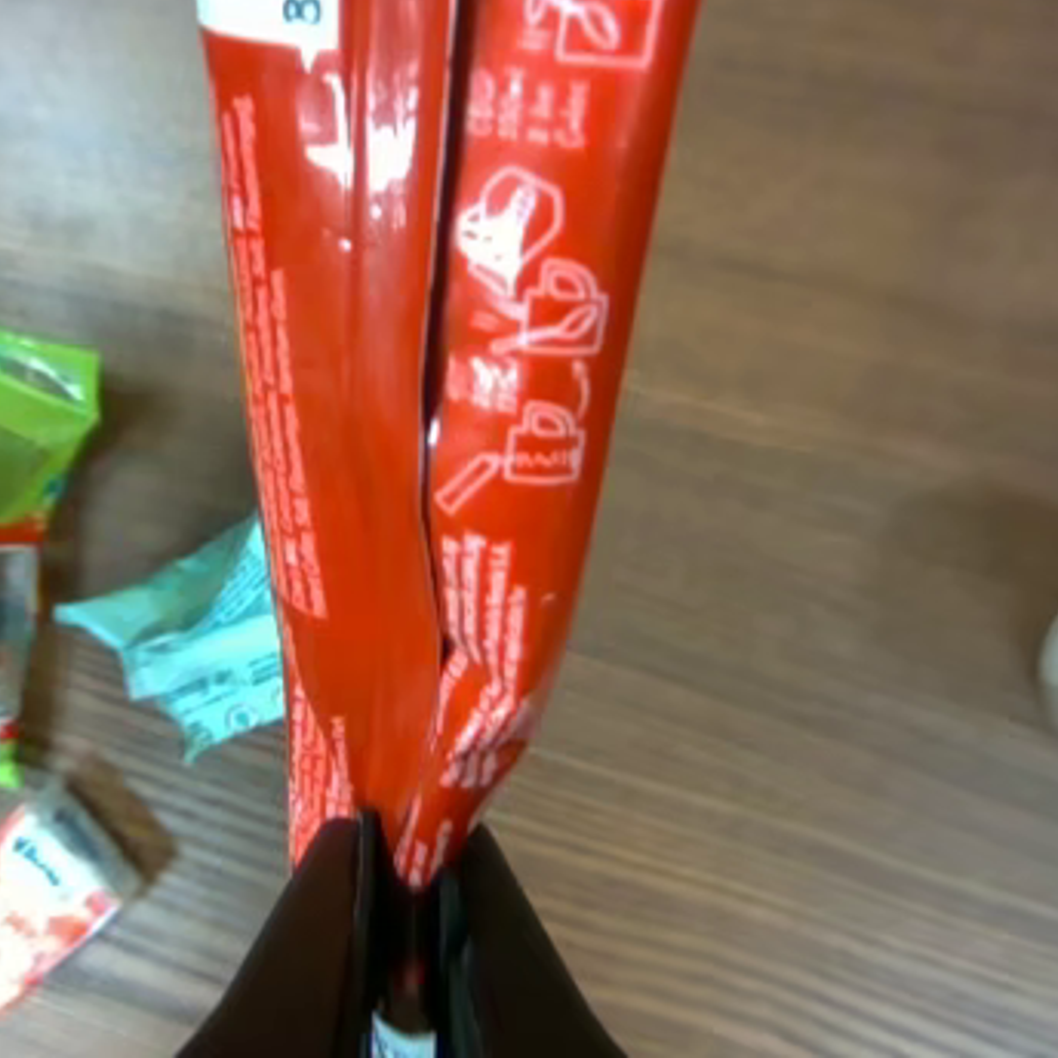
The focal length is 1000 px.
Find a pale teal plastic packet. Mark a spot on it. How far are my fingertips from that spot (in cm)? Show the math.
Where the fingertips would meet: at (406, 868), depth ≈ 9.5 cm
Pale teal plastic packet: at (189, 628), depth ≈ 32.6 cm
Forward = object depth - fingertip depth = 32.6 - 9.5 = 23.1 cm
Right of the fingertips ≈ -7.1 cm
Down from the fingertips ≈ 0.7 cm
Distance = √(forward² + right² + down²) = √(23.1² + (-7.1)² + 0.7²) = 24.2 cm
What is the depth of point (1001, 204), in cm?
29.9
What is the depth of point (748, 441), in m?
0.320
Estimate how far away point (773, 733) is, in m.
0.324
